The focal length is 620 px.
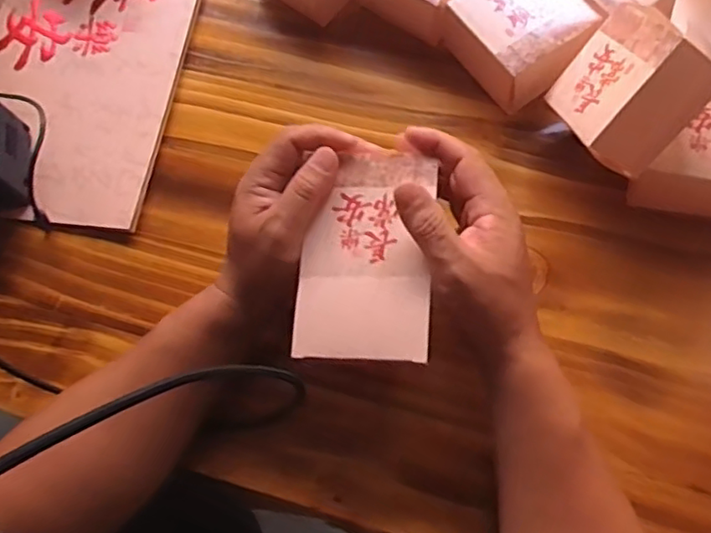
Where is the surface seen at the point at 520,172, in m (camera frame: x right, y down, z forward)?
(0.132, -0.075, 0.488)

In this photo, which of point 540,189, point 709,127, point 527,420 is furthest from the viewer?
point 540,189

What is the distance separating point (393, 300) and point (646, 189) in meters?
0.233

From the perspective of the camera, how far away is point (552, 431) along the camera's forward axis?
34.8 centimetres

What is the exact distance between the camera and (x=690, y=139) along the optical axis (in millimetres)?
424

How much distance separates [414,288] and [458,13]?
0.248 meters

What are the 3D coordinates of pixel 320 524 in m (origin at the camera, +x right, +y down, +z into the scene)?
(-0.061, 0.449, 1.087)

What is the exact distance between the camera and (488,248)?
354 mm

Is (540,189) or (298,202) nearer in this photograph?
(298,202)

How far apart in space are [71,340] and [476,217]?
0.336 metres

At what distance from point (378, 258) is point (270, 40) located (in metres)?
0.283

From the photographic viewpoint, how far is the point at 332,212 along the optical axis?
1.294 ft

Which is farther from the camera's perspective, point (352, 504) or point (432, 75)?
point (432, 75)

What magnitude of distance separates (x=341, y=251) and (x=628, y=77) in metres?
0.218

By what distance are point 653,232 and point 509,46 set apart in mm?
180

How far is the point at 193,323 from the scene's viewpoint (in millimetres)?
408

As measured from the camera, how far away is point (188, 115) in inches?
21.40

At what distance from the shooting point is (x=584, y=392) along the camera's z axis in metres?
0.436

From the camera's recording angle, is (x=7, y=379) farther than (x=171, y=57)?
No

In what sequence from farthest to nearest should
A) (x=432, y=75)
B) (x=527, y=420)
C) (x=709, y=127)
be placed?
1. (x=432, y=75)
2. (x=709, y=127)
3. (x=527, y=420)

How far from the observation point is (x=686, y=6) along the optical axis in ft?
1.391

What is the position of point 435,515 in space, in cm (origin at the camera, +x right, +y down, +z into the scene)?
(5.4, 16.7, 41.8)

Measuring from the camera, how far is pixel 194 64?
55.7cm
